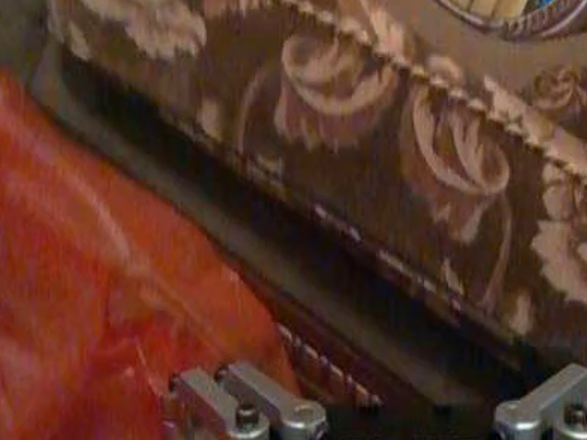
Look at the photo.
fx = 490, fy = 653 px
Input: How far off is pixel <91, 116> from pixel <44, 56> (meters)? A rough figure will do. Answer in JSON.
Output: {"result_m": 0.10}
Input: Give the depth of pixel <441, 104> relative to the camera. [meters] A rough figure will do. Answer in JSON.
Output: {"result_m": 0.54}
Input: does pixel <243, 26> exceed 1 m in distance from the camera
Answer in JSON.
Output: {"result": false}
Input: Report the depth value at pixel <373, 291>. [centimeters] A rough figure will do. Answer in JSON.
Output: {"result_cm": 65}
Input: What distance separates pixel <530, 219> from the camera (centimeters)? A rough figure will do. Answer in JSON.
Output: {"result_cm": 52}
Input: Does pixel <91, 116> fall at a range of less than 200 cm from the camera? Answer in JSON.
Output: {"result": true}
